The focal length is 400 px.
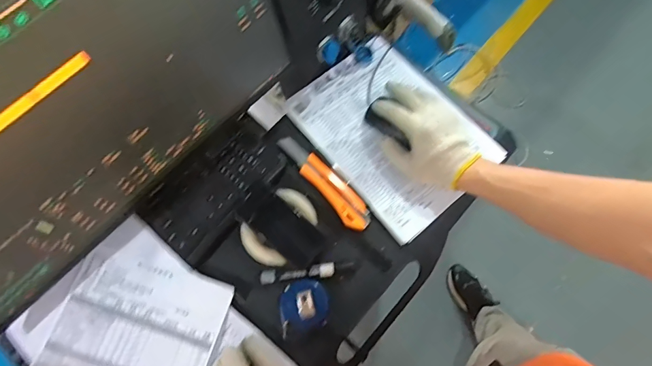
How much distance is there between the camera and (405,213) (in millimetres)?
590

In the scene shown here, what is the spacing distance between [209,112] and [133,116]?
4.84 inches

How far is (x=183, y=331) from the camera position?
0.530 meters

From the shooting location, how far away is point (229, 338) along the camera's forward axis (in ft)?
1.750

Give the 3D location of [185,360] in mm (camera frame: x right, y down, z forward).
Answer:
(-183, 232, 520)

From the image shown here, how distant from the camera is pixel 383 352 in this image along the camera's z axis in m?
1.325

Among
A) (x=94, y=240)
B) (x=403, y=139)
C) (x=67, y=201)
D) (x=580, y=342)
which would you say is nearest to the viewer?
(x=67, y=201)

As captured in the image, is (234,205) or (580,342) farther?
(580,342)

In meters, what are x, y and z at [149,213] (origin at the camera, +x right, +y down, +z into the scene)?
(-0.265, 0.045, 0.598)

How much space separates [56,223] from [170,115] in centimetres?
27.4

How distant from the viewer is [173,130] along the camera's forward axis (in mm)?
681

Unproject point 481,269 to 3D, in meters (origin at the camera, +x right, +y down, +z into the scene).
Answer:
(0.537, 0.300, 1.375)

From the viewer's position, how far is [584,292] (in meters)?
1.189

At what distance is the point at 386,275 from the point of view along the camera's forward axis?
575 mm

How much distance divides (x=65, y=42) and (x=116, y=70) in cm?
7.9

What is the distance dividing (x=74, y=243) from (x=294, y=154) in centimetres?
31.5

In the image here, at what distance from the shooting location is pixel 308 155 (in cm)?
61.4

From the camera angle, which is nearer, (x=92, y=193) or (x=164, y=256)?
(x=92, y=193)

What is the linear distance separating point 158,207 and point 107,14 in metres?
0.315

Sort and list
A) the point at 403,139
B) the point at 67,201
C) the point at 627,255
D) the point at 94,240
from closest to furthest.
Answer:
the point at 627,255 < the point at 67,201 < the point at 94,240 < the point at 403,139

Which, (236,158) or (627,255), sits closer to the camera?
(627,255)

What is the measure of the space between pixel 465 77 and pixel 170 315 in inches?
62.75

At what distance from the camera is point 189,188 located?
1.979ft
